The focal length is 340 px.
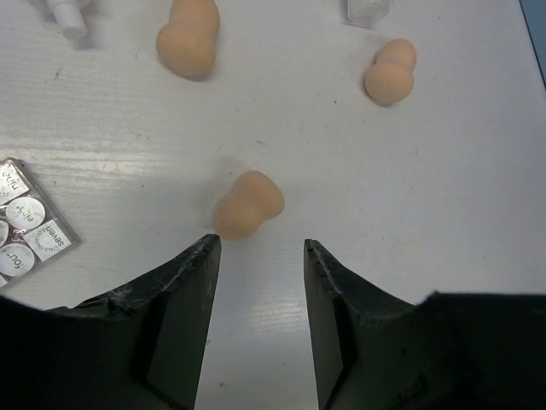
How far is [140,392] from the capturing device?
72mm

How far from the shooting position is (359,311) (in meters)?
0.068

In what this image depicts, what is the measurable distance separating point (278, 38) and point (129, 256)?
20.1 centimetres

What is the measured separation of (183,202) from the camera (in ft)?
0.805

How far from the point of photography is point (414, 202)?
0.326 meters

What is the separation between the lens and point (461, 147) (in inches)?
13.61

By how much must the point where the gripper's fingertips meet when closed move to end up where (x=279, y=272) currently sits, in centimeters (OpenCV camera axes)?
(1.1, 3.6, 12.8)

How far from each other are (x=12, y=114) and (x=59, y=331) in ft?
0.720

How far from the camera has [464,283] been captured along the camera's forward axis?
35.9 cm

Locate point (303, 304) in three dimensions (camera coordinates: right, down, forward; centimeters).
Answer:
(2.6, 8.3, 28.7)

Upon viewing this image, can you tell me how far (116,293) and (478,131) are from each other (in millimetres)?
387

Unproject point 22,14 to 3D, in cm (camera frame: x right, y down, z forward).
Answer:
(-15.3, -11.8, 20.3)

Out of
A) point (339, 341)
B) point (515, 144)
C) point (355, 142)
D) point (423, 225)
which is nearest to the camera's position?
point (339, 341)

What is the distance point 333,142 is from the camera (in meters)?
0.288

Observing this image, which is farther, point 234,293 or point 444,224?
point 444,224

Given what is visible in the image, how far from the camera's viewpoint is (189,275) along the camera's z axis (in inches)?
4.02

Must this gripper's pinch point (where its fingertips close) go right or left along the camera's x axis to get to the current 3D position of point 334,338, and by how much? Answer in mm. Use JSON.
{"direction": "right", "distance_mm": 20}

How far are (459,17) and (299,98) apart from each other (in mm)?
204

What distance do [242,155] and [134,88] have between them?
88mm

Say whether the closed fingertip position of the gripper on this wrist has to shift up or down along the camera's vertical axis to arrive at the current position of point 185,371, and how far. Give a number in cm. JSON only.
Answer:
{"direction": "down", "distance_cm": 3.2}

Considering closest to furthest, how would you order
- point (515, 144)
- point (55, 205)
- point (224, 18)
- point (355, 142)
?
point (55, 205), point (224, 18), point (355, 142), point (515, 144)

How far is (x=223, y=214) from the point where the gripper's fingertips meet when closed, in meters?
0.090

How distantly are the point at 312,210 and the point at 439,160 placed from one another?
0.498ft

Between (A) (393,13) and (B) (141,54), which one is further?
(A) (393,13)

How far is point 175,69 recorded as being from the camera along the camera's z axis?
8.95 inches

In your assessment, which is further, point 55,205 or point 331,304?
point 55,205

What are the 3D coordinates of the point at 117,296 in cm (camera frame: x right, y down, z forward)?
(-3.7, 2.1, 8.0)
